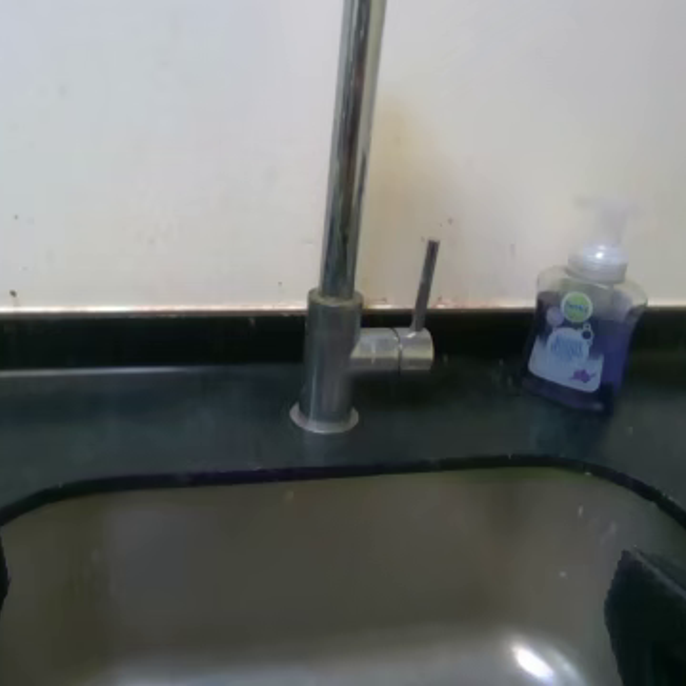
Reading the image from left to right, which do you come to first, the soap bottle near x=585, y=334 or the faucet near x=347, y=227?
the faucet
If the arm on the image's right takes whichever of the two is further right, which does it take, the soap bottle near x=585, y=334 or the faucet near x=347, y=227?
the soap bottle
